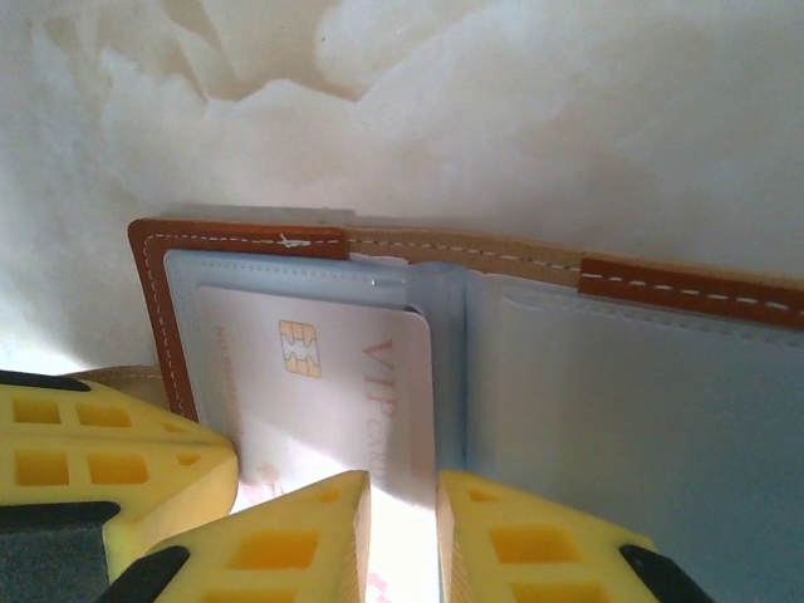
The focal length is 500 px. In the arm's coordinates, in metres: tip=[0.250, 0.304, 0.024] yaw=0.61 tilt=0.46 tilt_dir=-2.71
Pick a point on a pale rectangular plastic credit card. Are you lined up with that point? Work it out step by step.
Pale rectangular plastic credit card: pixel (339, 377)
Going straight down, the gripper lands at: (406, 492)
Gap right in the picture ~ -0.013 m
Gap up in the picture ~ 0.021 m
Picture right, in the arm's axes = (cos(yaw), sin(yaw)) = (cos(0.61), sin(0.61)) = (0.820, 0.573)
Picture up, in the arm's axes = (-sin(yaw), cos(yaw)) = (-0.573, 0.820)
Move = gap right * picture right + gap up * picture up = -0.013 * (0.820, 0.573) + 0.021 * (-0.573, 0.820) = (-0.023, 0.010) m
Target = tip + move = (0.250, 0.304) + (-0.023, 0.010) = (0.227, 0.314) m
Distance to move = sqrt((-0.023)**2 + 0.010**2) = 0.025 m
Lined up (within 0.02 m)? 0.025 >= 0.02, so no
